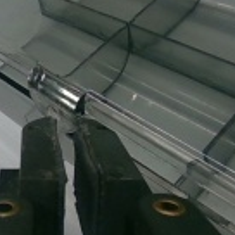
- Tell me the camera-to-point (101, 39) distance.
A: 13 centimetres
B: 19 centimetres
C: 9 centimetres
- B
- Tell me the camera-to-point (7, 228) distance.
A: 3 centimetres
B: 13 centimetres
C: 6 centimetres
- C
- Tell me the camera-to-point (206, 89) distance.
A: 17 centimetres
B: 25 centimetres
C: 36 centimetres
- A
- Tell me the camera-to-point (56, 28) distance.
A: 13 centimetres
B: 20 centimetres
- B
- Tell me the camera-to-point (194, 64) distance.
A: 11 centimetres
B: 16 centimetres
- B
